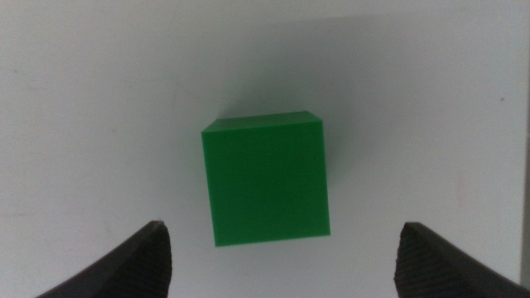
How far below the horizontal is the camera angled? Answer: Approx. 81 deg
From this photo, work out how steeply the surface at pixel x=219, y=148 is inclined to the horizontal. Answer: Approx. 2 deg
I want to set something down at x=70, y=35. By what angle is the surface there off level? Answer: Approx. 0 deg
